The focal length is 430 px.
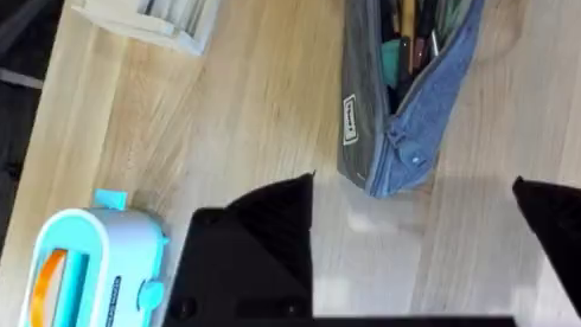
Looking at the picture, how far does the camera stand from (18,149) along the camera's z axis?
4.848 ft

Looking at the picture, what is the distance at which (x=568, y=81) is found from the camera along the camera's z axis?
0.338m

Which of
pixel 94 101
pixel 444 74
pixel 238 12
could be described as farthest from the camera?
pixel 94 101

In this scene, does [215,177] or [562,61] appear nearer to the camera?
[562,61]

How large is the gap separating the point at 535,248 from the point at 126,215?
0.341 meters

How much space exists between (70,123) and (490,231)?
418 mm

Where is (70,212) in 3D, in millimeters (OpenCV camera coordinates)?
(-190, 43, 386)

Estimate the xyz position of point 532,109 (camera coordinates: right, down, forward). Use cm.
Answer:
(19.8, -4.4, 34.2)

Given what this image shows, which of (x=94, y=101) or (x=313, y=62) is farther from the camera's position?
(x=94, y=101)

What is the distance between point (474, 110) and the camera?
0.354m

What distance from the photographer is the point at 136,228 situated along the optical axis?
38.1 centimetres

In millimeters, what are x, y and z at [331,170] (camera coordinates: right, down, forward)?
(37, 6, 382)

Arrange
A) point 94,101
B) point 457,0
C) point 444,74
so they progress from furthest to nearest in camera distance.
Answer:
point 94,101
point 457,0
point 444,74

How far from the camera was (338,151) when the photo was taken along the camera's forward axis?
0.382 m

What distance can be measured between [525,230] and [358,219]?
0.133 m

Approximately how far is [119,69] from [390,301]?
348 mm

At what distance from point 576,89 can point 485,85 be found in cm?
6.9

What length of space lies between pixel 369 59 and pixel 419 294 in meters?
0.194

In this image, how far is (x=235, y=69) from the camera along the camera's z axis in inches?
16.53

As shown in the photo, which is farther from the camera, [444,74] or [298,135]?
[298,135]

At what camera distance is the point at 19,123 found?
4.897 ft

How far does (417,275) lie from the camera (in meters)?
0.350

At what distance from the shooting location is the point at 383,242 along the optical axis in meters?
0.361
